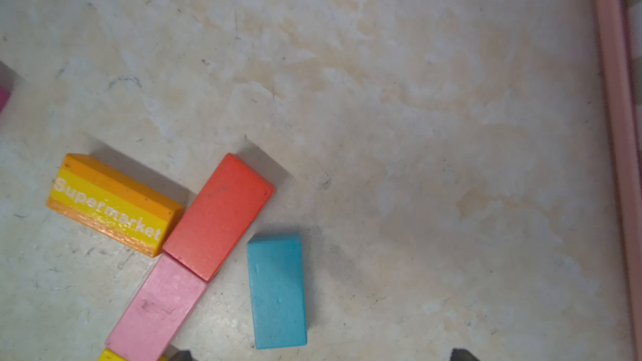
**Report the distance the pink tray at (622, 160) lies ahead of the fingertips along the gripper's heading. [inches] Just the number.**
3.4

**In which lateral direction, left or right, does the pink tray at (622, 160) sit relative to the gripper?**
right

